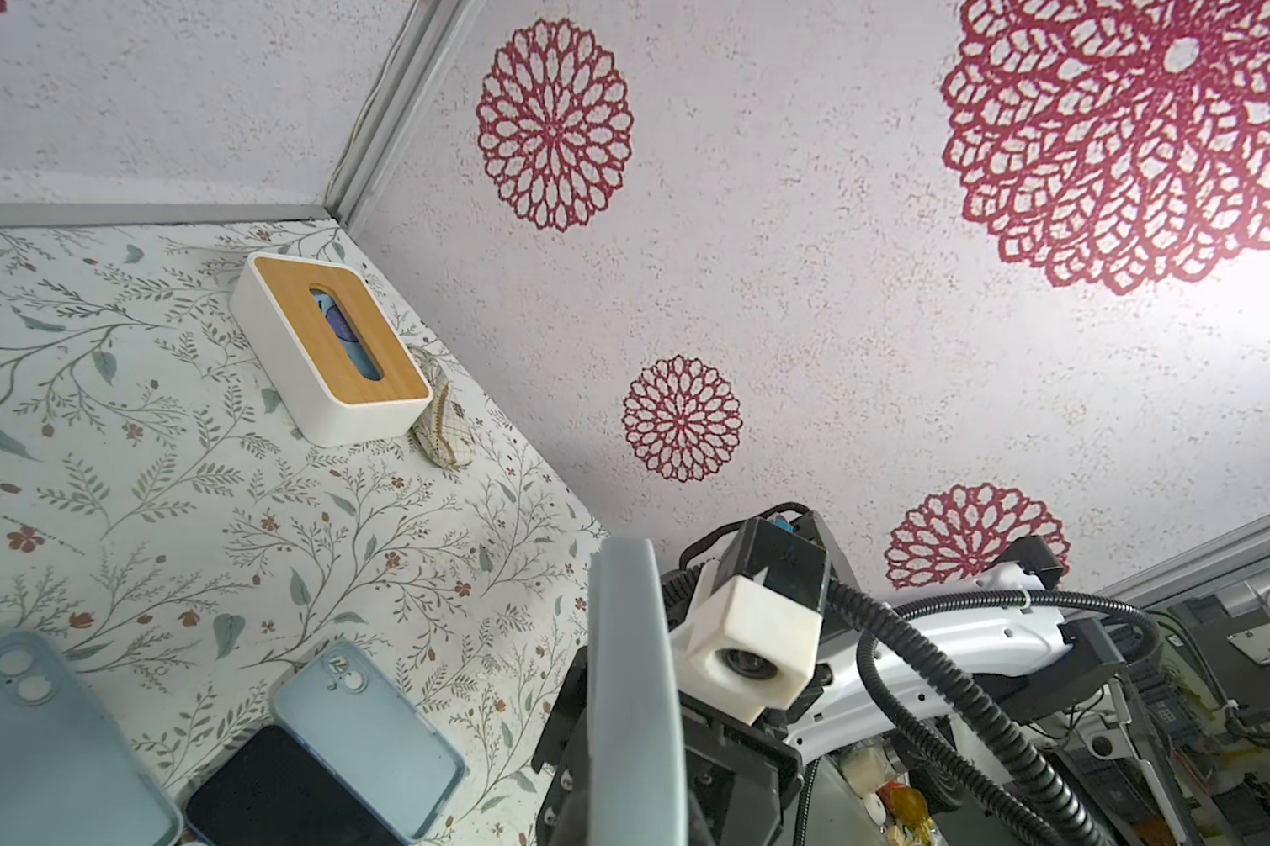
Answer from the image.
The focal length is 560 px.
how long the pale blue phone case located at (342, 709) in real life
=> I make the pale blue phone case located at (342, 709) about 14.8 centimetres.
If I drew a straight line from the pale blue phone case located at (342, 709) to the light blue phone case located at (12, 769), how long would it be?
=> Straight line: 17.5 centimetres.
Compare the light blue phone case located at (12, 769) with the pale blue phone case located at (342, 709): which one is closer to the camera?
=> The light blue phone case sits closer.
